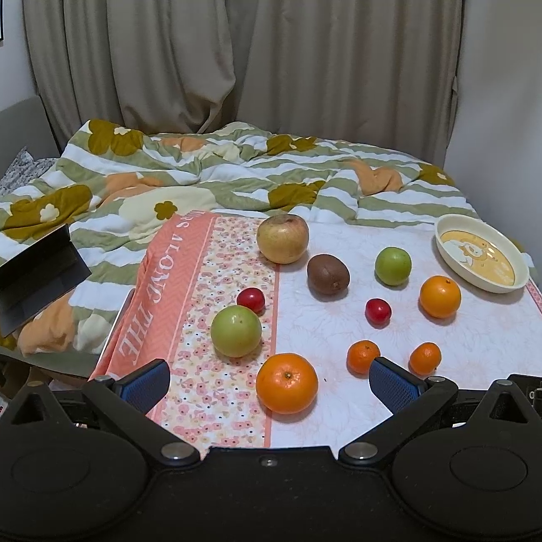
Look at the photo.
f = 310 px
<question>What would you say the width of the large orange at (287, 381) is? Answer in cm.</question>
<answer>Approximately 5.7 cm</answer>
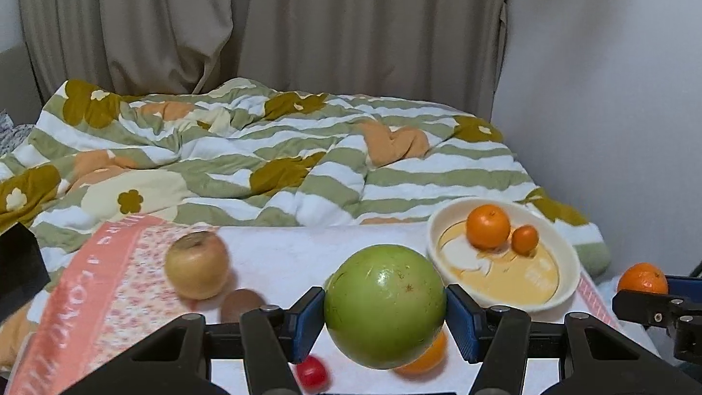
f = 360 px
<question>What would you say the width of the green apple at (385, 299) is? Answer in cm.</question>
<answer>Approximately 4.5 cm</answer>
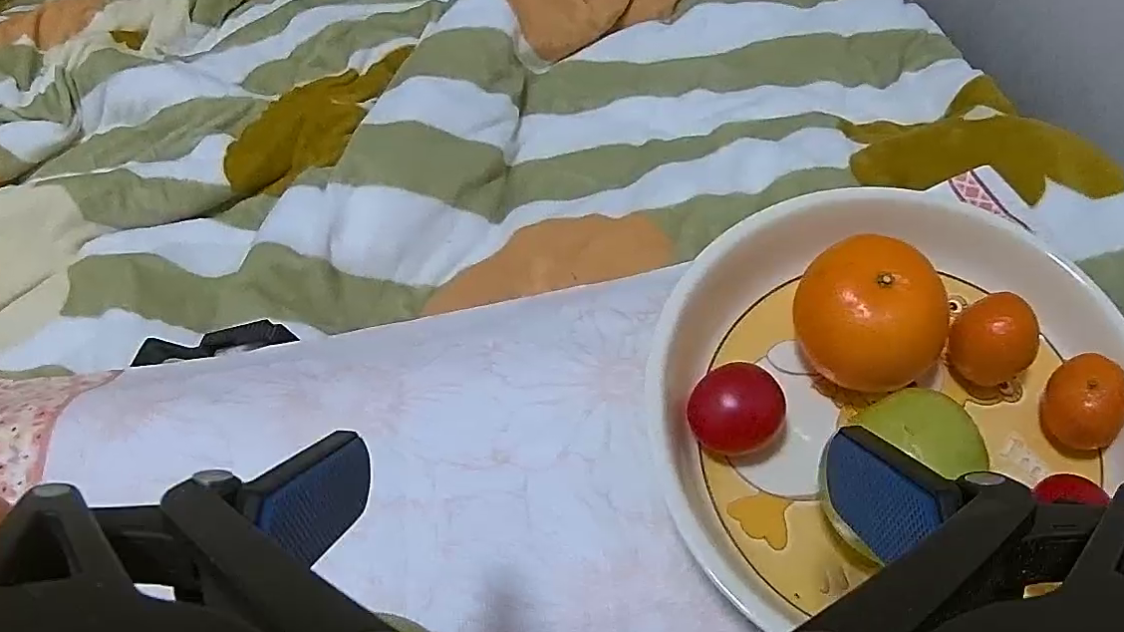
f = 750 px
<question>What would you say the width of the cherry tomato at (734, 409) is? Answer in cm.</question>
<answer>Approximately 3.2 cm</answer>
